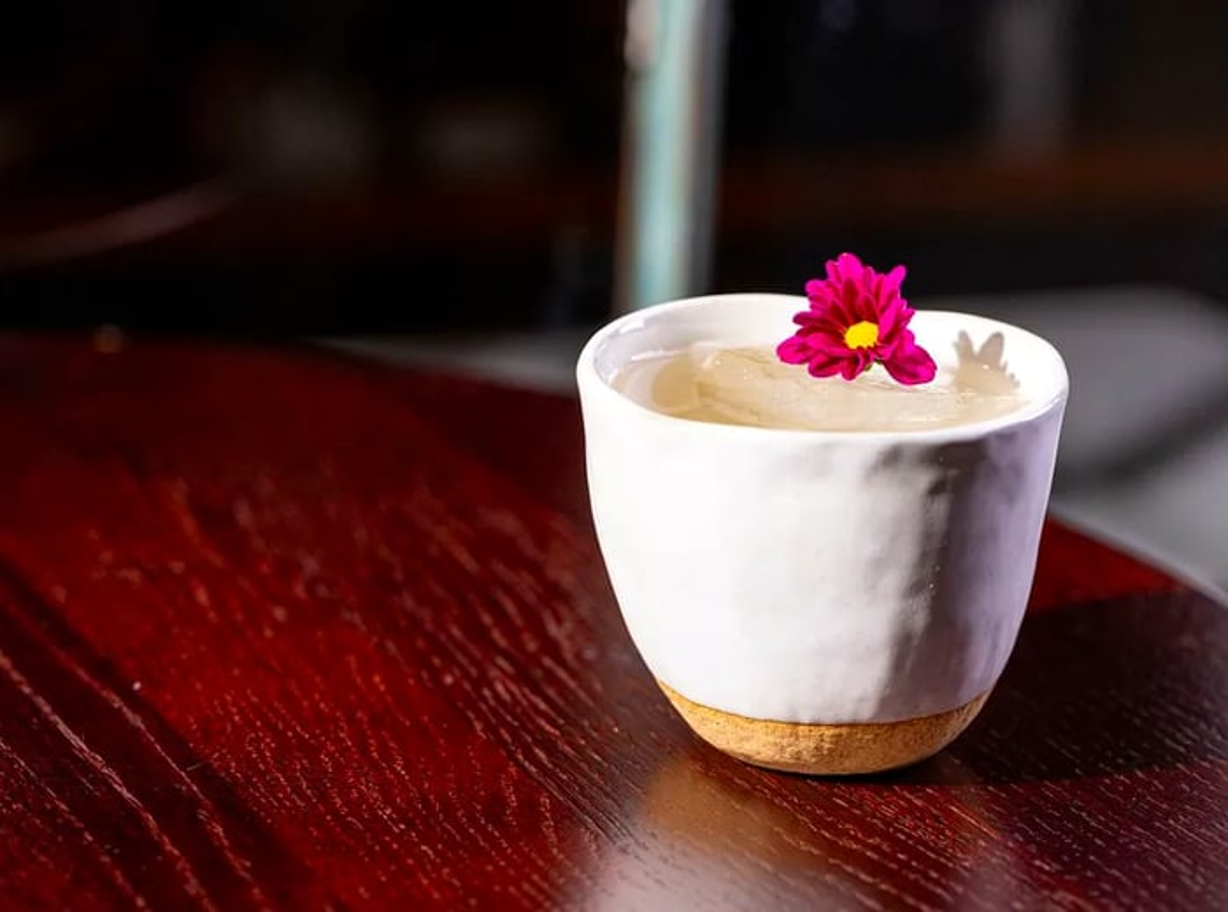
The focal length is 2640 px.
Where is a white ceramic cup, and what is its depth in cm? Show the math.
Pixel: (816, 541)
Endpoints: (588, 477), (1027, 597)
Size in the image = sqrt((1027 - 588)^2 + (597 - 477)^2) = 455 px
Actual size: about 8.1 cm
Distance from the camera = focal length * actual size / size in the image = 2640 * 8.1 / 455 = 47.0 cm
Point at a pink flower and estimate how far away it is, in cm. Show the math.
Pixel: (856, 327)
Endpoints: (802, 311), (937, 369)
Size in the image = sqrt((937 - 802)^2 + (369 - 311)^2) = 147 px
Actual size: about 2.7 cm
Distance from the camera = focal length * actual size / size in the image = 2640 * 2.7 / 147 = 48.5 cm
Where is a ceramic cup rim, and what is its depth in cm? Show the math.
Pixel: (797, 302)
Endpoints: (576, 362), (1067, 393)
Size in the image = sqrt((1067 - 576)^2 + (393 - 362)^2) = 492 px
Actual size: about 9.0 cm
Distance from the camera = focal length * actual size / size in the image = 2640 * 9.0 / 492 = 48.3 cm
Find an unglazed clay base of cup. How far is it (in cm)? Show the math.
Pixel: (825, 737)
Endpoints: (688, 723), (951, 741)
Size in the image = sqrt((951 - 688)^2 + (741 - 723)^2) = 264 px
Actual size: about 4.9 cm
Distance from the camera = focal length * actual size / size in the image = 2640 * 4.9 / 264 = 49.0 cm
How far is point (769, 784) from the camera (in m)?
0.491
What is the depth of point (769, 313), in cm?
52.3
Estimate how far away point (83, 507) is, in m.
0.630
